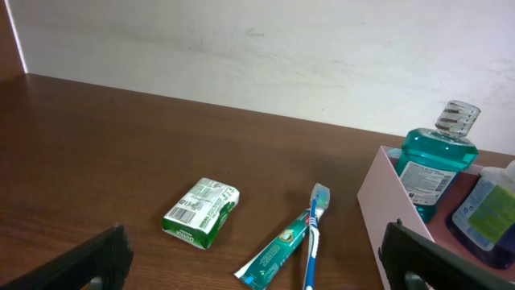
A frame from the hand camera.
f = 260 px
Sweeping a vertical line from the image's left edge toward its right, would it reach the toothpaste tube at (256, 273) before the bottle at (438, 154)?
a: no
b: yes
b
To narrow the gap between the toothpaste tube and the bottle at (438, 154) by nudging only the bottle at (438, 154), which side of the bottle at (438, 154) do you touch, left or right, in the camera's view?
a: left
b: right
b
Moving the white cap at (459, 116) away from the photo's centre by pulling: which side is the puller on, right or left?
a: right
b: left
a
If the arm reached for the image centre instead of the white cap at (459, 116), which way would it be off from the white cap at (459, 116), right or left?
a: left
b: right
a
